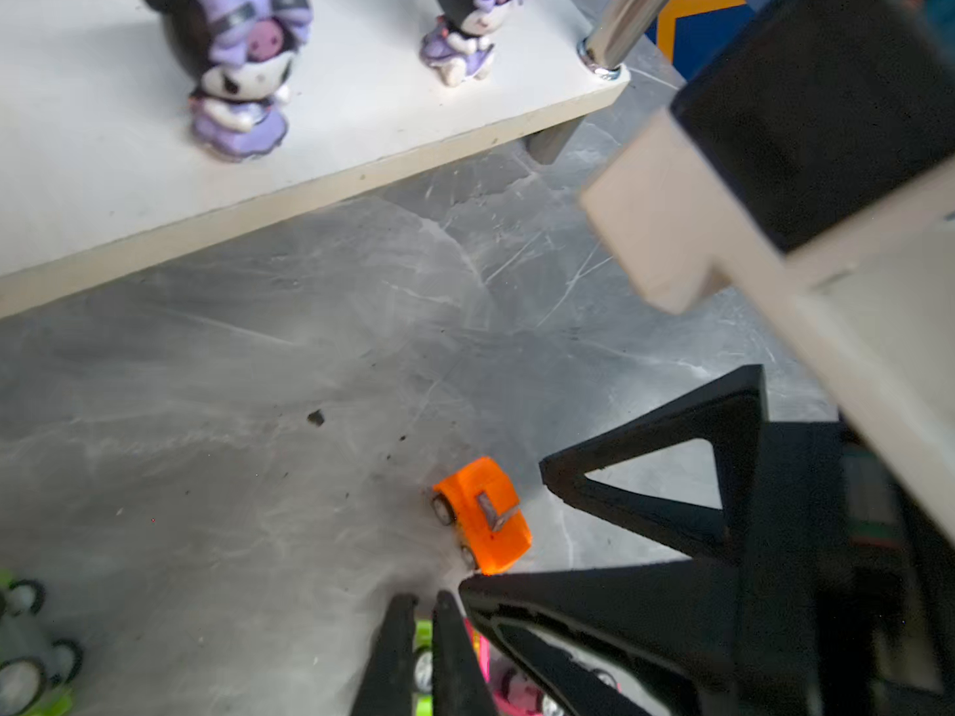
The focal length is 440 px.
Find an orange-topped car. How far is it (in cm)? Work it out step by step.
Position in the image: (476, 497)
Endpoints: (459, 535), (517, 497)
Size in pixels = sqrt((517 - 459)^2 + (535 - 497)^2) = 69 px
True size ≈ 3.0 cm
Distance = focal length * true size / size in pixels = 440 * 3.0 / 69 = 19.1 cm
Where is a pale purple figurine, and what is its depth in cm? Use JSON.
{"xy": [459, 55], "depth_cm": 20.1}
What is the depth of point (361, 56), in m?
0.196
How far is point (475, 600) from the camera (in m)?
0.127
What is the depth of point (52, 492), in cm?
15.7
